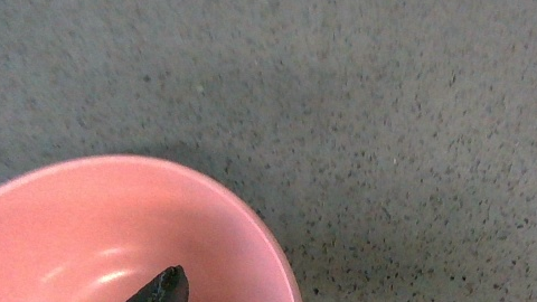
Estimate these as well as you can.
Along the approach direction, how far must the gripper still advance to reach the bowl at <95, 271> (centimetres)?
about 6.6 centimetres
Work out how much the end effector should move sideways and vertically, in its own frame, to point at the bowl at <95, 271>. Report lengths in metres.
left: 0.103 metres / down: 0.060 metres
